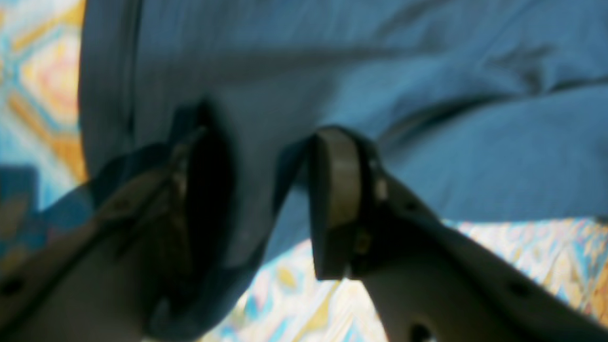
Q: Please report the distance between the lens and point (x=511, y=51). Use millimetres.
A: 239 mm
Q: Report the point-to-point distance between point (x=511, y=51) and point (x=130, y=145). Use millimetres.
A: 236 mm
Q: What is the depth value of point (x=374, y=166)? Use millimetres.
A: 95 mm
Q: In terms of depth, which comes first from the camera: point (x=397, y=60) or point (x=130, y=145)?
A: point (x=130, y=145)
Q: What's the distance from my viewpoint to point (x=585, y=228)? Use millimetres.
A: 352 mm
